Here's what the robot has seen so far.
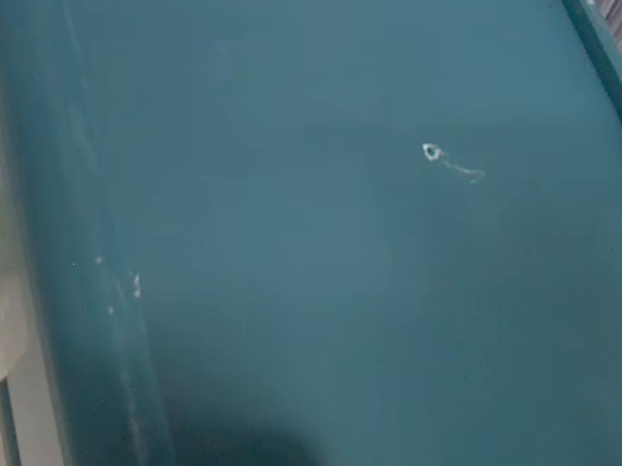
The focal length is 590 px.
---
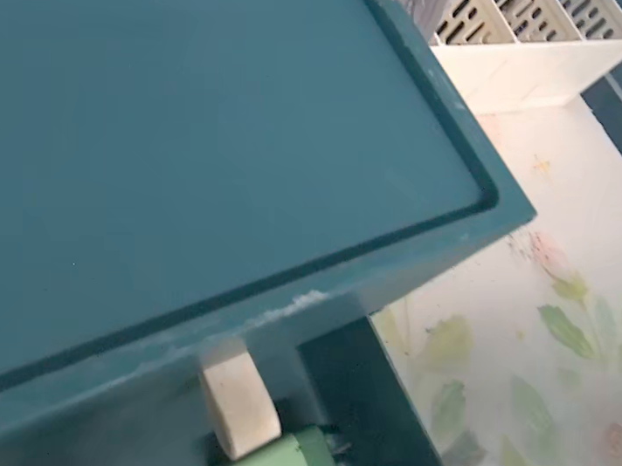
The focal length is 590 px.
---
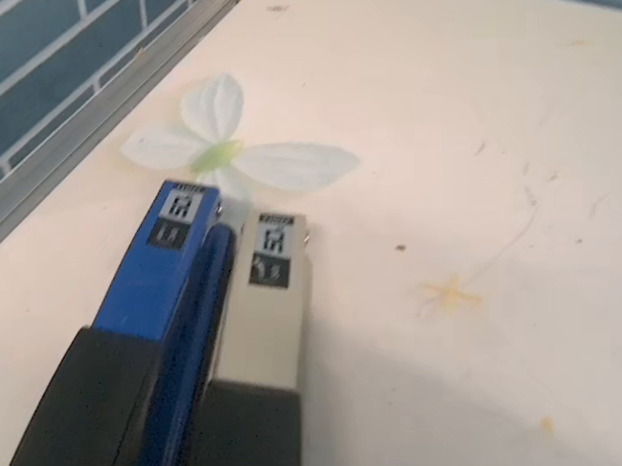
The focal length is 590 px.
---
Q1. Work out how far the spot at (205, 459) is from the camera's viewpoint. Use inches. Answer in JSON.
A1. {"value_in": 6.1}

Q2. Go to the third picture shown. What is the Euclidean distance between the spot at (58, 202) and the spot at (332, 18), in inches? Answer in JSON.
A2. {"value_in": 8.4}

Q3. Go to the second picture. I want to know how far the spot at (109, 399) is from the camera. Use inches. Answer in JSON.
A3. {"value_in": 4.8}

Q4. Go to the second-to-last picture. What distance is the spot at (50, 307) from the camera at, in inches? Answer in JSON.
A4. {"value_in": 4.3}

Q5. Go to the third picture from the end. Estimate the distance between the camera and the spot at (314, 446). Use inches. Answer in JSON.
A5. {"value_in": 4.0}

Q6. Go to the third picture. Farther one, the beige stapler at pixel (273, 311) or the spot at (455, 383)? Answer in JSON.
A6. {"value": "spot at (455, 383)"}

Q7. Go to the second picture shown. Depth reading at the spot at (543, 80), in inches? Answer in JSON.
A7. {"value_in": 22.3}

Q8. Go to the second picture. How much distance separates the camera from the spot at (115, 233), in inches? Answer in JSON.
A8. {"value_in": 4.8}

